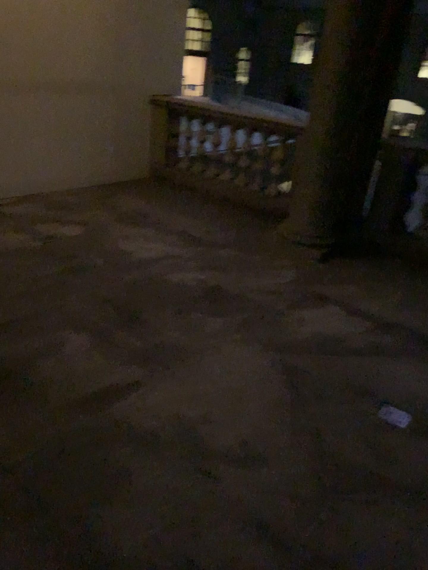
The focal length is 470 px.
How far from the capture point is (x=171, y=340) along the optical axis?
8.95ft

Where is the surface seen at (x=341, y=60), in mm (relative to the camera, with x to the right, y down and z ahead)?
(988, -1691, 3650)

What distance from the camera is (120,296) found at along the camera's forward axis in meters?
3.14

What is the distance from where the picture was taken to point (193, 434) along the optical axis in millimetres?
2074

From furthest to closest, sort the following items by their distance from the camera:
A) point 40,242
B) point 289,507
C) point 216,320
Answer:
point 40,242
point 216,320
point 289,507

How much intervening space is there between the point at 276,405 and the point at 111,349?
0.93 metres

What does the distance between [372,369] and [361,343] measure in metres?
0.28

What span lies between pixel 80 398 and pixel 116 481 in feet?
1.69

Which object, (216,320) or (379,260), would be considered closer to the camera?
(216,320)

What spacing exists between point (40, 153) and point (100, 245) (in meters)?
1.59

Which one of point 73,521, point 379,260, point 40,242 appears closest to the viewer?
point 73,521

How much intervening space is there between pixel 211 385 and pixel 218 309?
2.65ft

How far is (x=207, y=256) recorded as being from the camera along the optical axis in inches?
155

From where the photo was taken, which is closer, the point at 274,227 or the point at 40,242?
the point at 40,242

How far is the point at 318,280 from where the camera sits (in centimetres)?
373

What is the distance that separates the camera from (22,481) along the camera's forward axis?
5.77 feet

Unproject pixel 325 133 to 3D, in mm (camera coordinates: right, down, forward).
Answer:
(929, -1202, 3910)

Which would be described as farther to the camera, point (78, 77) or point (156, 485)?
point (78, 77)

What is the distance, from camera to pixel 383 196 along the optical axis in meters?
4.48

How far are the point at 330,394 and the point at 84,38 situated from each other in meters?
4.33

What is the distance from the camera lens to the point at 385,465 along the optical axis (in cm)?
202

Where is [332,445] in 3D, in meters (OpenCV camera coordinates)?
(0.53, 0.74, 2.10)

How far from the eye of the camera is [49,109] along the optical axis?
475 centimetres
